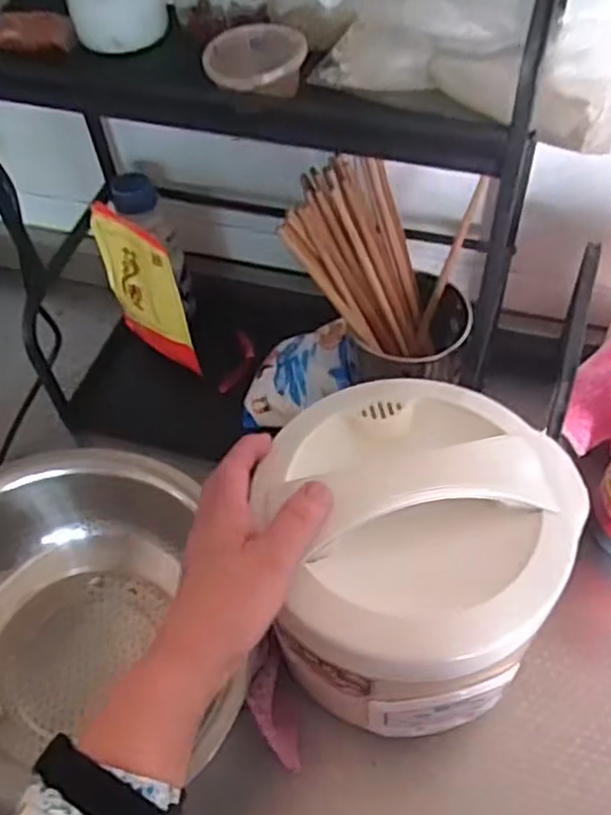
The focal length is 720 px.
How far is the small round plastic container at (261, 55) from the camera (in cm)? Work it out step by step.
Edges: (201, 60), (305, 60)
True size ≈ 6.5 cm
Size in the image = 305 - 201 = 104 px
Distance = focal length × true size / size in the image = 720 × 6.5 / 104 = 45.0 cm
